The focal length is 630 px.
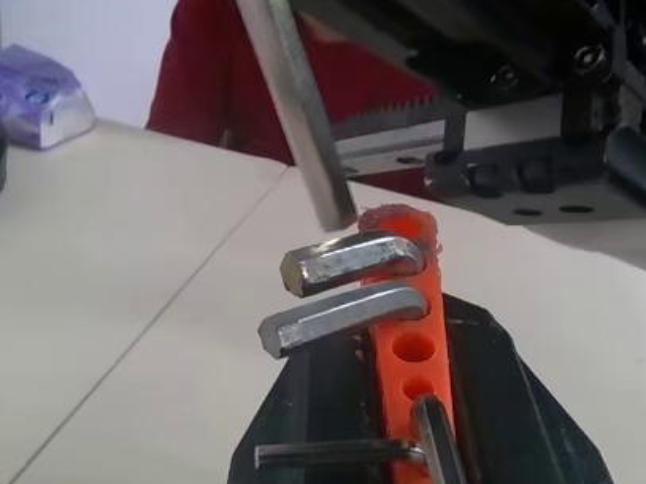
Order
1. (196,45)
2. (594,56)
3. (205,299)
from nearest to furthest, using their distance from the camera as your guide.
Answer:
(594,56) → (205,299) → (196,45)

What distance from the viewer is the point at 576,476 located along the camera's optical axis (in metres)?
0.059

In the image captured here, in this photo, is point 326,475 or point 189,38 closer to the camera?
point 326,475

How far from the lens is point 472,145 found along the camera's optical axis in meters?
0.111

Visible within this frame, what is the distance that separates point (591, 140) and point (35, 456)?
27.3 cm

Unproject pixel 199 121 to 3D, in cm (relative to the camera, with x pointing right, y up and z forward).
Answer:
(-16.1, 15.8, 82.9)

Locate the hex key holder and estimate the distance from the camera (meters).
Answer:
(421, 408), 0.063 meters

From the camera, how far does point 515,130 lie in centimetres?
10.5

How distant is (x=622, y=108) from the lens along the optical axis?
3.79 inches

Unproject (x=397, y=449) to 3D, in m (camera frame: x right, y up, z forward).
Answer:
(0.007, -0.021, 0.061)

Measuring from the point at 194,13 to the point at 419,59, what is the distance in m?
0.767

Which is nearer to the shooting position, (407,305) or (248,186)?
(407,305)

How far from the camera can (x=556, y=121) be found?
3.92 inches

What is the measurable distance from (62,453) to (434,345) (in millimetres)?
264

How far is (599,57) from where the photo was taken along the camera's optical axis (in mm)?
92

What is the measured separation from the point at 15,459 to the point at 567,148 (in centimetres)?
27.1

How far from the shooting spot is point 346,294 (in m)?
0.071

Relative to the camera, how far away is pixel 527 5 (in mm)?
84
